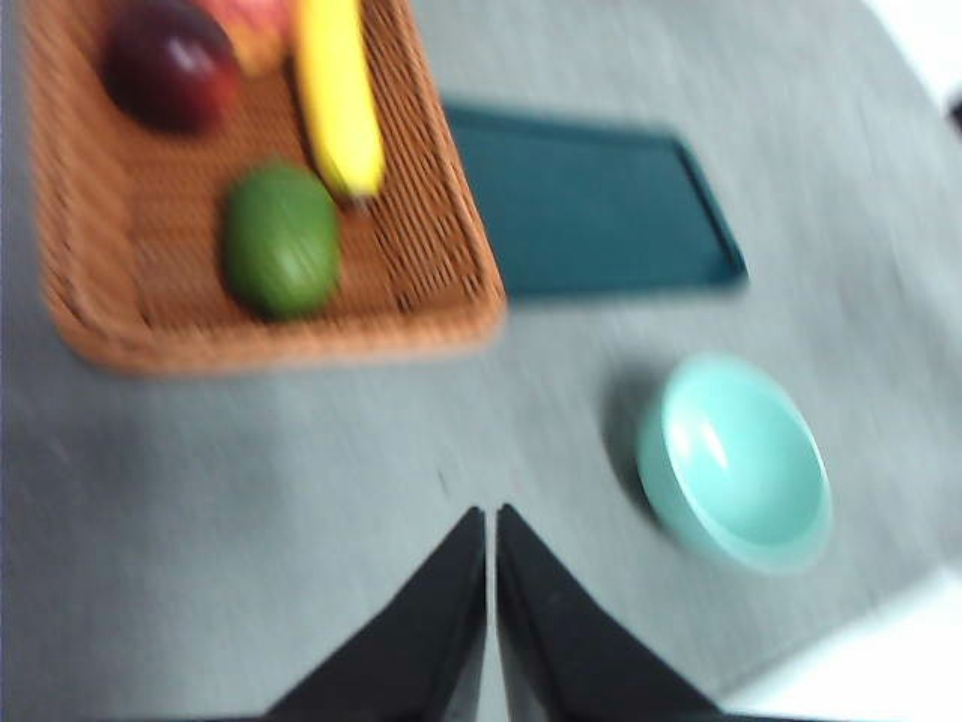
1. Is the banana near (337,94) beyond where the jaws end up after a 500 mm advance along their pointing direction? Format: JSON
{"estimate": false}
2. Compute the x-y correction (tool frame, no approach) needed to point the gripper at the banana near (337,94). Use millimetres. Format: JSON Use signs: + is right and up.
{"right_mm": -86, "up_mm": 77}
3. After going 310 mm forward, am I still short of the wicker basket near (90,324)? Format: JSON
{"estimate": false}
4. Looking at the gripper, is the wicker basket near (90,324) off to its left or its right? Format: JSON
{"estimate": "left"}
